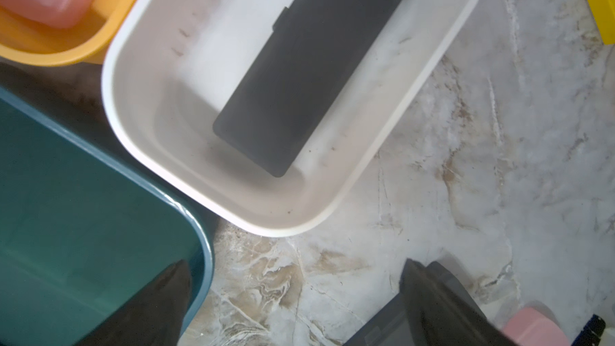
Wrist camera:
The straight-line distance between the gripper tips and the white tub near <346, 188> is 7.3 cm.
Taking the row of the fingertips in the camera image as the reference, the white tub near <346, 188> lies above it.
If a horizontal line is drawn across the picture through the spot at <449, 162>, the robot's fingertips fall below it.
